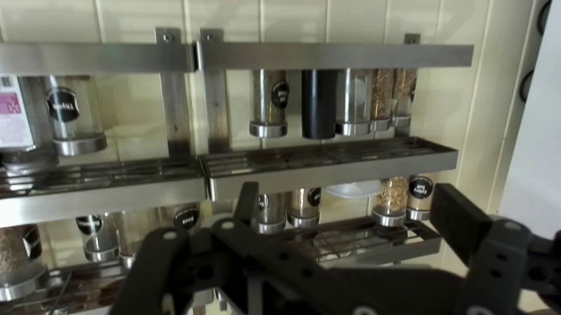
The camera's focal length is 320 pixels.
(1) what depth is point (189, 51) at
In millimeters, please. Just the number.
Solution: 272
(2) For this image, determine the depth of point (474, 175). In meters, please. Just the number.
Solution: 0.542
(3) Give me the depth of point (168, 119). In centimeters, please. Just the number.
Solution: 36.1
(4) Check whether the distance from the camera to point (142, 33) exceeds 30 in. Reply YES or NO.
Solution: NO
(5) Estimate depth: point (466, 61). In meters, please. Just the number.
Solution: 0.359
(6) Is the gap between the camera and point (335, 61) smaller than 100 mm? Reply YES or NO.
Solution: NO
